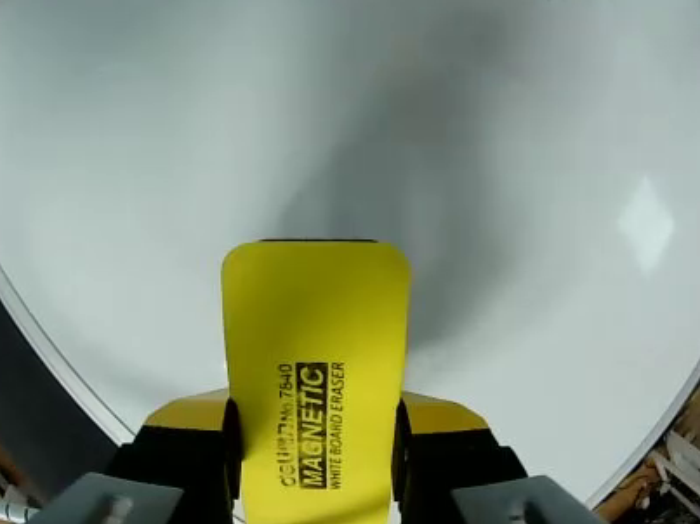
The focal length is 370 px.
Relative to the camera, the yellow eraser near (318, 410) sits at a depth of 97mm.
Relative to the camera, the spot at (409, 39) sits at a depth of 138mm.
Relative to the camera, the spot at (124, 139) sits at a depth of 139mm.
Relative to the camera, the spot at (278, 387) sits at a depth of 91mm.
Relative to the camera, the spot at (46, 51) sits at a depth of 130mm.
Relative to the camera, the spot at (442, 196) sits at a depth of 147mm.
